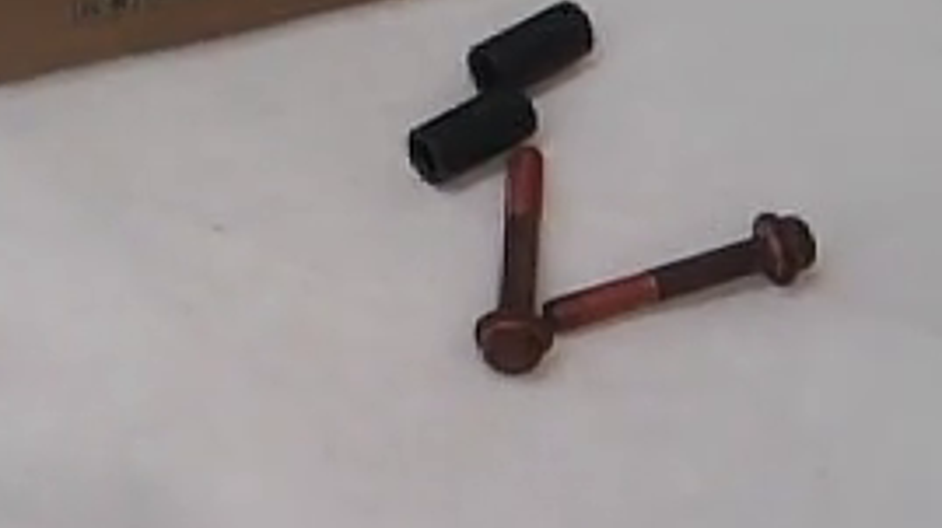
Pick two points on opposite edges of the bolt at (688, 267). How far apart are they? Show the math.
Physical size ≈ 6.9 cm
Edges: (554, 297), (814, 241)
Size in pixels = √((814 − 554)² + (297 − 241)²) = 266 px
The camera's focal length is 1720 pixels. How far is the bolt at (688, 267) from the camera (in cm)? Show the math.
Depth = focal length × physical size ÷ size in pixels = 1720 × 6.9 ÷ 266 = 44.6 cm
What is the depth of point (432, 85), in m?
0.490
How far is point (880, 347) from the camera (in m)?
0.449
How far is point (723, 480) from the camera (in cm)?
42.6
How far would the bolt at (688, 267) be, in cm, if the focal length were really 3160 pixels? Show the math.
Depth = focal length × physical size ÷ size in pixels = 3160 × 6.9 ÷ 266 = 82.0 cm
